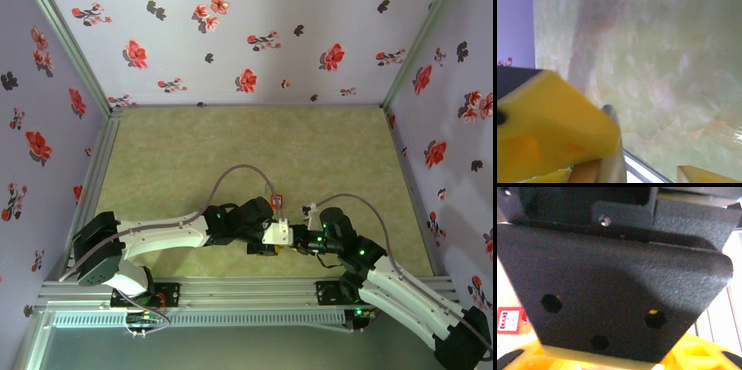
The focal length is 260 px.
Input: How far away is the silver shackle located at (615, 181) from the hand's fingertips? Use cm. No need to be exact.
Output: 1
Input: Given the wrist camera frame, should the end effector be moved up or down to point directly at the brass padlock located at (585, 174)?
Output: up
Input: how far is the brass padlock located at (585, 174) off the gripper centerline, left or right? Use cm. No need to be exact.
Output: 1 to the left
